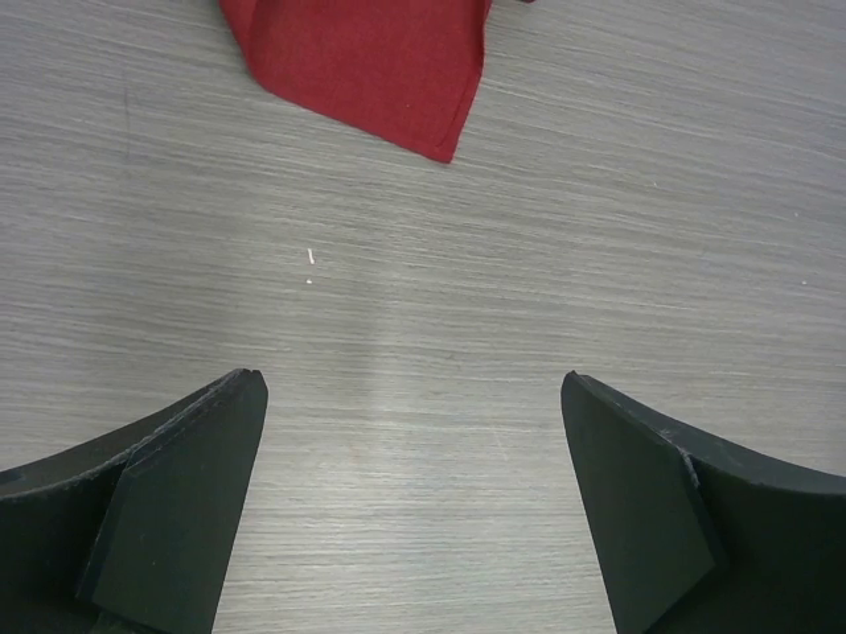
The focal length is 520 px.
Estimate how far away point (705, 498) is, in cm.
7.6
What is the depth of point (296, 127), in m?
0.363
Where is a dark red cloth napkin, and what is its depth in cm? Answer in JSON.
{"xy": [386, 66], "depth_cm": 38.4}
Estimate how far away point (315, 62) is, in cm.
37.0
